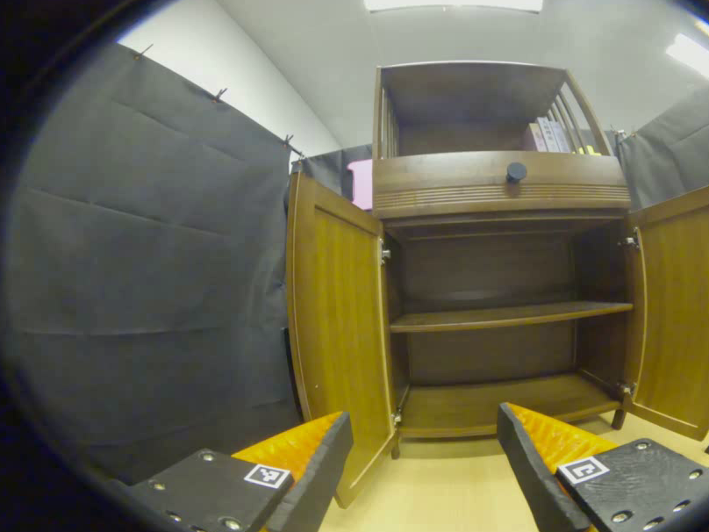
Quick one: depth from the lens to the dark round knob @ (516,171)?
46.5cm
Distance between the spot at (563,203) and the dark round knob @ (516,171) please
13.1cm
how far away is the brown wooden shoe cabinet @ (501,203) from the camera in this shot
50.2cm
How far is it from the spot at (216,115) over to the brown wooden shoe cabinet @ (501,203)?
139.0cm
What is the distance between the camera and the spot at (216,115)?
110.8cm
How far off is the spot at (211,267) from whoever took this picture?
110.1cm
